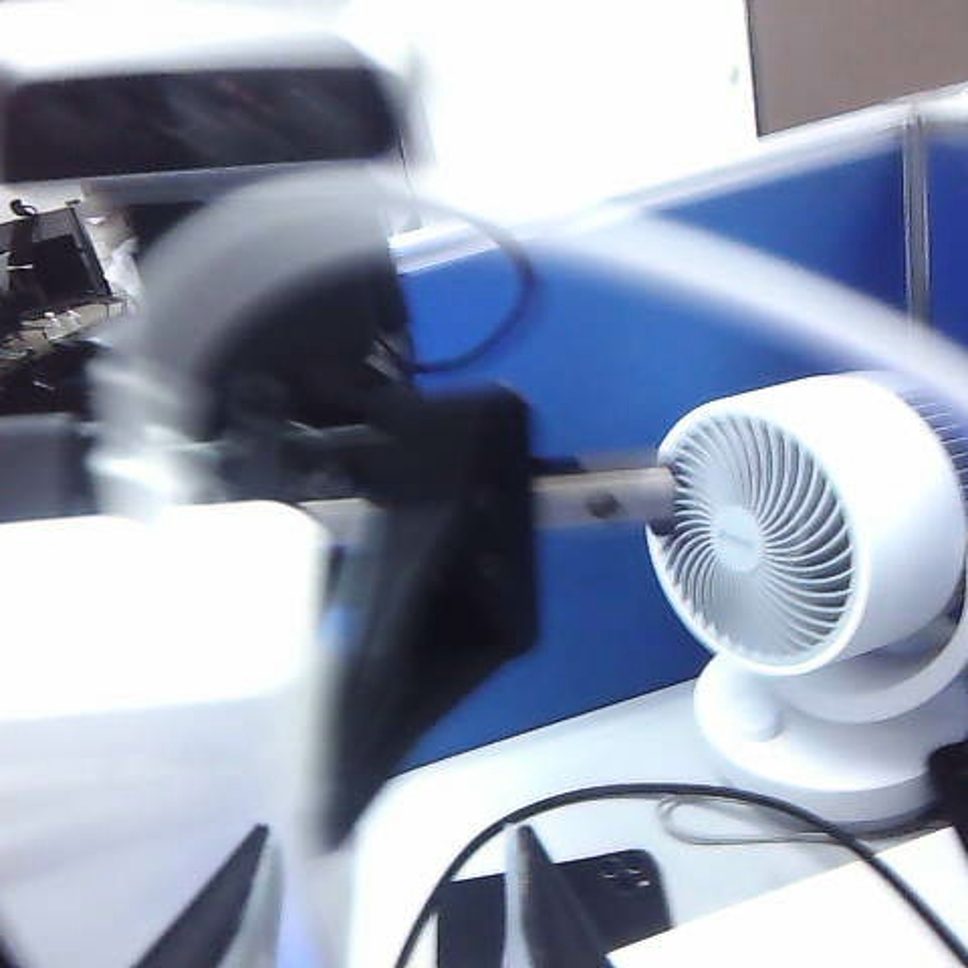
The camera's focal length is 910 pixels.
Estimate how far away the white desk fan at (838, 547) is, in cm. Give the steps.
Actual size ≈ 30.7 cm
Endpoints: (791, 383), (914, 814)
Size in pixels = √((914 − 791)² + (814 − 383)²) = 448 px
Distance = focal length × actual size / size in pixels = 910 × 30.7 / 448 = 62.4 cm
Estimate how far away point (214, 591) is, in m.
0.11
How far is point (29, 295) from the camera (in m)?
4.97
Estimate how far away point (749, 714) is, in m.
0.71
